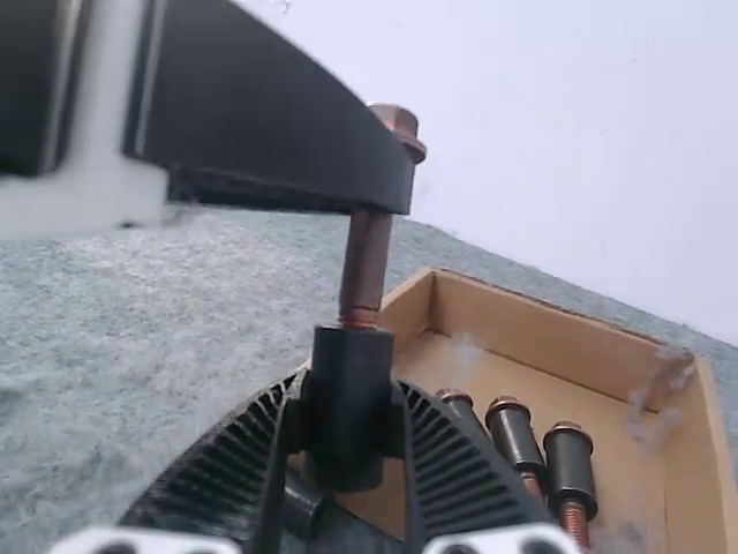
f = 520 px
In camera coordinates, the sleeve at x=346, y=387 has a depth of 11.6 centimetres.
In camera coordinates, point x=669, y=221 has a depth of 42.4 centimetres.
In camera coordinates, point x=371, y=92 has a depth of 54.3 centimetres.
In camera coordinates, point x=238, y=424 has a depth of 10.3 centimetres.
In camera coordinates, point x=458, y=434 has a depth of 10.1 centimetres.
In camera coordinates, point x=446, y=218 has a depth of 53.8 centimetres.
